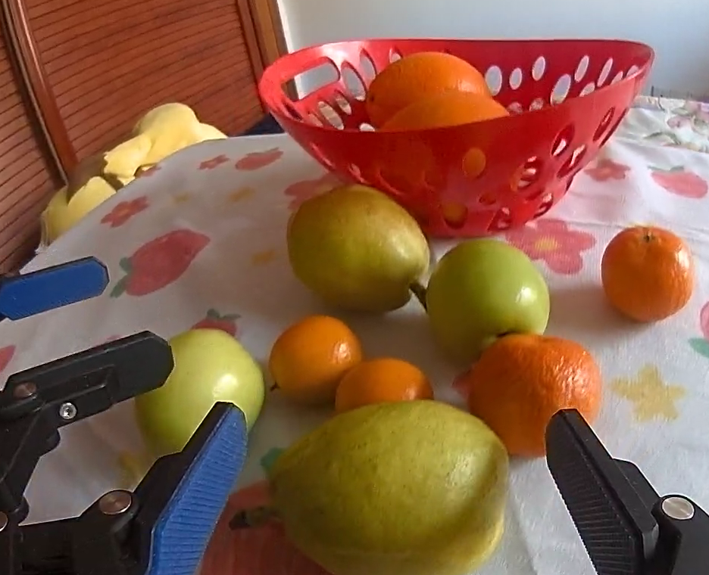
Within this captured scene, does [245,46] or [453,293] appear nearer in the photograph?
[453,293]

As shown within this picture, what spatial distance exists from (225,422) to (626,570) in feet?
0.30

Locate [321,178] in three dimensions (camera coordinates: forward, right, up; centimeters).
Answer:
(37.0, -2.7, 8.7)

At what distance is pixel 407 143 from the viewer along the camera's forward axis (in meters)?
0.19

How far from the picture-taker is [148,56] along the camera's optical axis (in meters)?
0.91

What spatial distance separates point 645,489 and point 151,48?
115.7 centimetres

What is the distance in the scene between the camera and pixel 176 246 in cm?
32.8

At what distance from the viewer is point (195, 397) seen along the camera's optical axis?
15.4 centimetres

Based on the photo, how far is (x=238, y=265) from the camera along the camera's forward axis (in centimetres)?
29.1

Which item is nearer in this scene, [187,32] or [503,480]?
[503,480]

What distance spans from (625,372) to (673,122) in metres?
1.16

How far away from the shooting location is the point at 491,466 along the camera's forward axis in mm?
107

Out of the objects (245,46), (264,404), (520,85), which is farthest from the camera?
(245,46)

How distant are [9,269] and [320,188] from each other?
28.91 inches

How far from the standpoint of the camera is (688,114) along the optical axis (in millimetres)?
967

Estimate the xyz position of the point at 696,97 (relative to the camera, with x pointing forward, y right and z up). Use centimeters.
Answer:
(150.2, 146.9, 83.6)

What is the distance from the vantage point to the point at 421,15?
1.84 meters

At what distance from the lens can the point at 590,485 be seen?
80 millimetres

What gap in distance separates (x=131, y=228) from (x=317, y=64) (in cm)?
21.1

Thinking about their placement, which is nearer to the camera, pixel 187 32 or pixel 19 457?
pixel 19 457

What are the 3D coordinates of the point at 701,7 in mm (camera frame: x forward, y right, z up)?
(1248, 1384, 1158)

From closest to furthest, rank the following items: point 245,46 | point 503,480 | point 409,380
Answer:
point 503,480
point 409,380
point 245,46

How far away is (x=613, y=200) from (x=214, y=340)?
0.25m
